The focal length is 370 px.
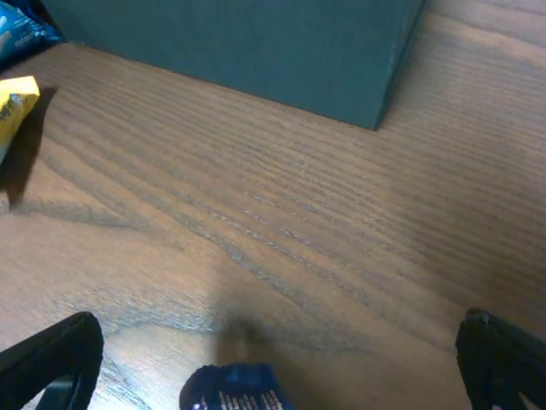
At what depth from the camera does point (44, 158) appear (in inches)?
7.59

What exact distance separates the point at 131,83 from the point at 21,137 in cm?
6.6

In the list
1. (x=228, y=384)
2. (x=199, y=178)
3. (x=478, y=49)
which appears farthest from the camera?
(x=478, y=49)

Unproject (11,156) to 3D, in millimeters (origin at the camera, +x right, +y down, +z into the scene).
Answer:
(-138, -26, 195)

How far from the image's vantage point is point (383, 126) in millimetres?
188

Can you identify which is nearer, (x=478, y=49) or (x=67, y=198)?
(x=67, y=198)

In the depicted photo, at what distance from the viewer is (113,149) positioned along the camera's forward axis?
0.632 ft

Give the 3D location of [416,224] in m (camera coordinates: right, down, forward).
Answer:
(0.064, 0.009, 0.162)

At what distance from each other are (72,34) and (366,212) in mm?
208

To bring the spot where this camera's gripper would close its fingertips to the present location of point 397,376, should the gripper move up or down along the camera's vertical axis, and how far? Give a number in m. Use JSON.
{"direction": "down", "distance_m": 0.028}

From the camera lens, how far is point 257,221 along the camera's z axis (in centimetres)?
16.8

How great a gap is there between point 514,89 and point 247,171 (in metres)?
0.150

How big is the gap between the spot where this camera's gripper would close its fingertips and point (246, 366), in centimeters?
4.1

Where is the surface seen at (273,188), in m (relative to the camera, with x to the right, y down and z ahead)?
(0.000, -0.008, 0.176)

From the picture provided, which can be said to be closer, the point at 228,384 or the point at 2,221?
the point at 228,384

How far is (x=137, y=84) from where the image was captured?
21.4cm

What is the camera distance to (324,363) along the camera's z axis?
0.454 feet

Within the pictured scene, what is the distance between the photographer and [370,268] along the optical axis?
0.155 metres

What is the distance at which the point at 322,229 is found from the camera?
164 millimetres

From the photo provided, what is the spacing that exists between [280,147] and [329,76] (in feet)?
0.135

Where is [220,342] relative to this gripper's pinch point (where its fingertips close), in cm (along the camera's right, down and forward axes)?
(-2.1, 1.9, 5.0)

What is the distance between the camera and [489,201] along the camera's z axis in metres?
0.165

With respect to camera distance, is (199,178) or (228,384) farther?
(199,178)

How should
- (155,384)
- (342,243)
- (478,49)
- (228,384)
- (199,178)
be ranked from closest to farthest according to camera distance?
(228,384) < (155,384) < (342,243) < (199,178) < (478,49)

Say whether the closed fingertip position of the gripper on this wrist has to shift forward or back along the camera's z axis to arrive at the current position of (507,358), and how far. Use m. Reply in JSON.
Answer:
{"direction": "back", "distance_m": 0.021}

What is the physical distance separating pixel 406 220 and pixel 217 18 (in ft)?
0.408
